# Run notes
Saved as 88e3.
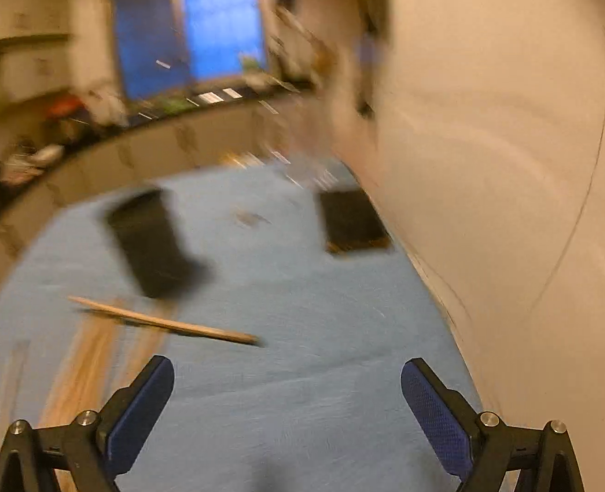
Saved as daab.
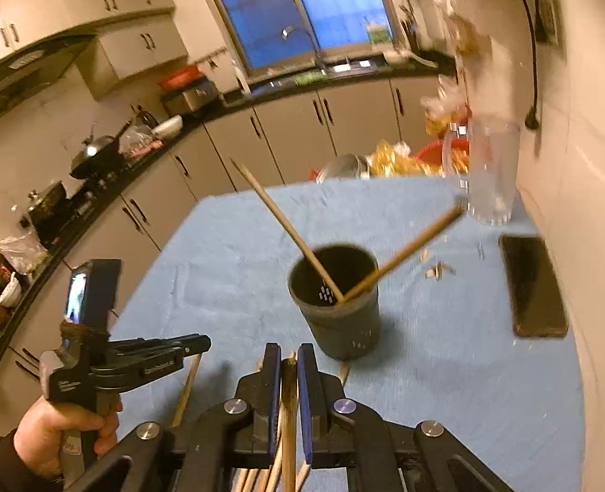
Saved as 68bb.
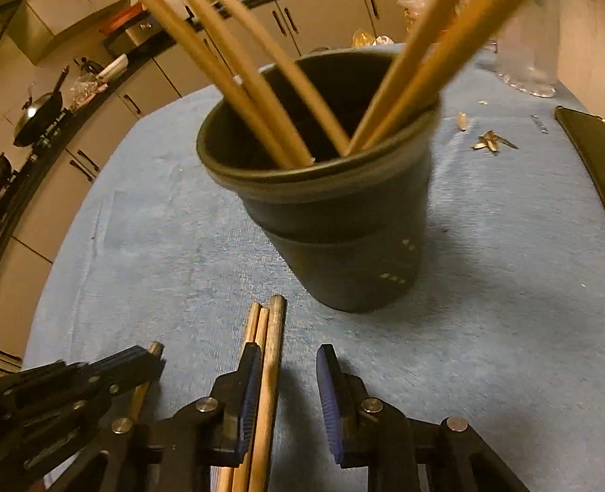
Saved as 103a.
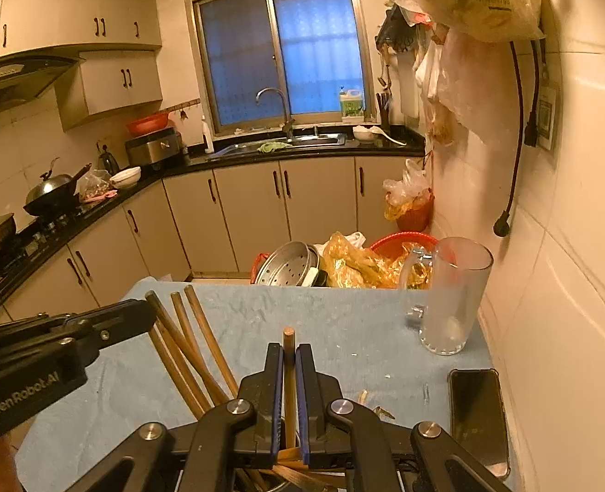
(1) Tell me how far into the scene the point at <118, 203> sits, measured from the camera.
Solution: That's 116.5 centimeters.
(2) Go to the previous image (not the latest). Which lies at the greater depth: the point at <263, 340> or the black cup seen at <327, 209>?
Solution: My answer is the point at <263, 340>.
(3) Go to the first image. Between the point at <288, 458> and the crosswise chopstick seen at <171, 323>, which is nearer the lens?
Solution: That's the point at <288, 458>.
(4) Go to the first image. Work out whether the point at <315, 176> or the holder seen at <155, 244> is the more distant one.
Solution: Looks like the point at <315, 176>.
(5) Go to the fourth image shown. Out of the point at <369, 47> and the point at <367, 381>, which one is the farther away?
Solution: It's the point at <369, 47>.
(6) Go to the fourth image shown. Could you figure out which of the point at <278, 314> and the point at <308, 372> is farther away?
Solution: I'd go with the point at <278, 314>.
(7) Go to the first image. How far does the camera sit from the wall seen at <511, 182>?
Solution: Roughly 22.9 centimeters from the viewpoint.
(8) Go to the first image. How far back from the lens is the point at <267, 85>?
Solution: About 134.7 centimeters.
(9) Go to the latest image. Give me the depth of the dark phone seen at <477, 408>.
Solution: It's about 26.0 centimeters away.
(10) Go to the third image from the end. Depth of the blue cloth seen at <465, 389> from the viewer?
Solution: Approximately 21.9 centimeters.
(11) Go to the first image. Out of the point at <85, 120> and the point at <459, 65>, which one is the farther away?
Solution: The point at <85, 120> lies farther out.
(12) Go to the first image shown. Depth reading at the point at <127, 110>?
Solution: About 174.9 centimeters.
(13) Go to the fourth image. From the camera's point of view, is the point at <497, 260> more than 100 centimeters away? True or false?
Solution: False
